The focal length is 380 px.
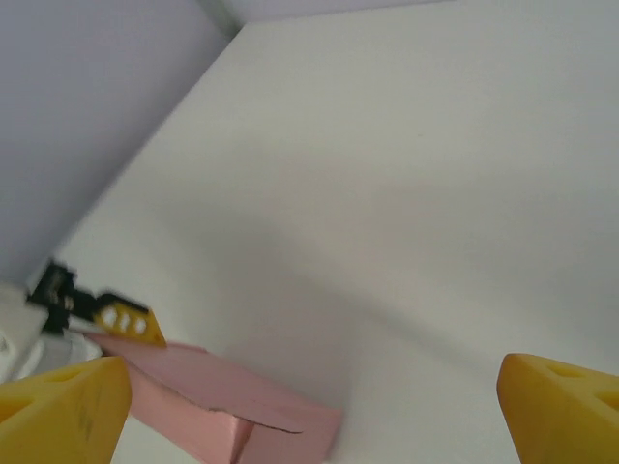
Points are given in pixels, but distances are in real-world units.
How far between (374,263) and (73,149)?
0.592 m

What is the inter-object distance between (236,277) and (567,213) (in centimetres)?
31.5

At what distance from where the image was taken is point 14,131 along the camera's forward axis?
589 mm

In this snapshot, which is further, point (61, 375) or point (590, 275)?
point (590, 275)

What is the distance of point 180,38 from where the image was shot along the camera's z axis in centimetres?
71.2

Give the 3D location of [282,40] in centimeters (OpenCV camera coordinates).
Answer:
(-5.2, -34.4, 67.5)

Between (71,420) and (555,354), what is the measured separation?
266 mm

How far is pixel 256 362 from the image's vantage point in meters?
0.348

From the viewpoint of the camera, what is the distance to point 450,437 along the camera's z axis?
244 millimetres

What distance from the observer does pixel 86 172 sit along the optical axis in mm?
681

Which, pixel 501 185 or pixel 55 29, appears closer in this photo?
pixel 501 185

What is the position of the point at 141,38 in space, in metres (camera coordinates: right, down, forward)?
(-0.302, -0.344, 0.666)

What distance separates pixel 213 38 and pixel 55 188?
41.3cm

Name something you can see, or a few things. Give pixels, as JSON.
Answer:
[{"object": "box", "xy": [222, 406]}]

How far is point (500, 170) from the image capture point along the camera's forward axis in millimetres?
327

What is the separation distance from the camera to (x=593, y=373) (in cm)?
7.9

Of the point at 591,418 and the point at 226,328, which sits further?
the point at 226,328

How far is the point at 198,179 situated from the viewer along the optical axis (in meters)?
0.567
